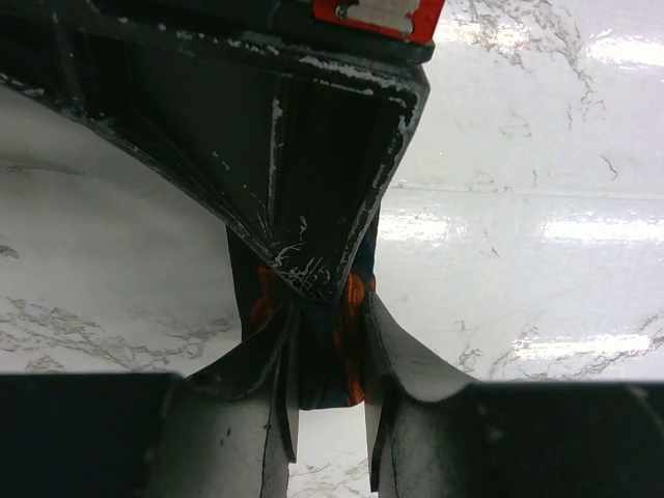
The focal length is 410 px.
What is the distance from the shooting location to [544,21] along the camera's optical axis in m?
0.15

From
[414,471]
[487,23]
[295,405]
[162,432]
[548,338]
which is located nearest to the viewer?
[162,432]

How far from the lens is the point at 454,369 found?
81 mm

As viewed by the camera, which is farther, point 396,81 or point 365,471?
point 365,471

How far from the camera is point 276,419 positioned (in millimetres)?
80

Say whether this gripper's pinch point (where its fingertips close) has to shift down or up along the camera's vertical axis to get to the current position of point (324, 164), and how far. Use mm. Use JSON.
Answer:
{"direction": "up", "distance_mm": 37}

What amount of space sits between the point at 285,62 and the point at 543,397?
5.6 cm

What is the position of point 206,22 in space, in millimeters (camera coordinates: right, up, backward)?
(-21, 36, -63)

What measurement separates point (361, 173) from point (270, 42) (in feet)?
0.11

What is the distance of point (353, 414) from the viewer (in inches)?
7.73

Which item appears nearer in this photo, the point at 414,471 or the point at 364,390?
the point at 414,471

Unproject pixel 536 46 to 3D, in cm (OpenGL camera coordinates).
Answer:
(7.4, 7.7, -15.1)

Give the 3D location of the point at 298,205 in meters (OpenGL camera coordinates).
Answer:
(-0.010, 0.011, -0.099)

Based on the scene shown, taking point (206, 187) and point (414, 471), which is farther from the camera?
point (206, 187)

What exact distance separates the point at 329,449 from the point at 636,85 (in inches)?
8.32

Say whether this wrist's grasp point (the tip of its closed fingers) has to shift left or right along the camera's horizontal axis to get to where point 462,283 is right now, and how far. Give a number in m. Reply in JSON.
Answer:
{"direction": "right", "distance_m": 0.057}

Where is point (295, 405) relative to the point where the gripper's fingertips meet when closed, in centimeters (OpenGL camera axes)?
(-1.0, -2.4, 3.8)

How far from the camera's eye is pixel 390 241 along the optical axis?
16.8 centimetres

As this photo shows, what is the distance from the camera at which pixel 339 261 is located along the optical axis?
111 mm

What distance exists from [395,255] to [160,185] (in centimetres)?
9.5

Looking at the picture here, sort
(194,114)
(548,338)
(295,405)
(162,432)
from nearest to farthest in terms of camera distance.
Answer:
(162,432)
(194,114)
(295,405)
(548,338)

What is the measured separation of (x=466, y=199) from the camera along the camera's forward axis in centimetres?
16.8

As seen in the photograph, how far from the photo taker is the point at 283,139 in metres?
0.09

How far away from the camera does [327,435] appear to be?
7.80 inches

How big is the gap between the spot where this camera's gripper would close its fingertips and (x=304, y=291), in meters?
0.03

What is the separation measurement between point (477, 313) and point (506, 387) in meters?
0.16

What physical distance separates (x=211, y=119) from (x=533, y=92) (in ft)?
0.43
